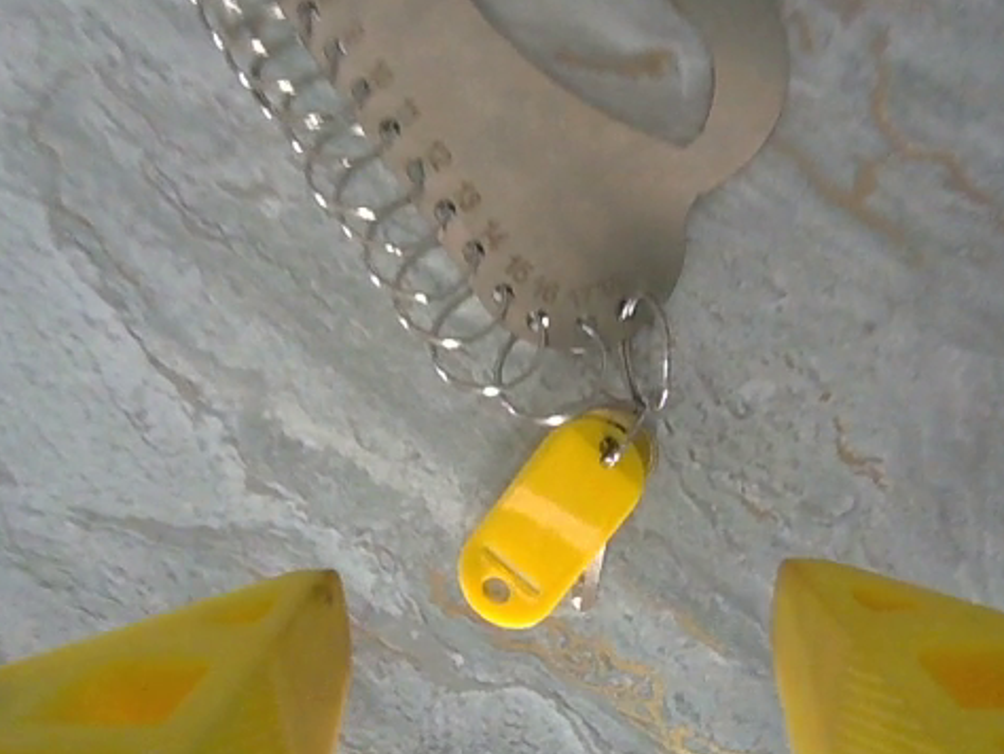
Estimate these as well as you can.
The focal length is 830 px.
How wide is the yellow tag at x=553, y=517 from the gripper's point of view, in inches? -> Just about 0.8 in.
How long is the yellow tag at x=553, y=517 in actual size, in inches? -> That's around 2.0 in.
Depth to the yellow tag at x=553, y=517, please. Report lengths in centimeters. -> The yellow tag at x=553, y=517 sits about 16.4 cm away.
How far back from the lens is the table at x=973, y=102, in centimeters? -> About 15.2 cm from the camera.
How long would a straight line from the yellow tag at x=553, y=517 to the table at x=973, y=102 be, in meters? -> Around 0.112 m.
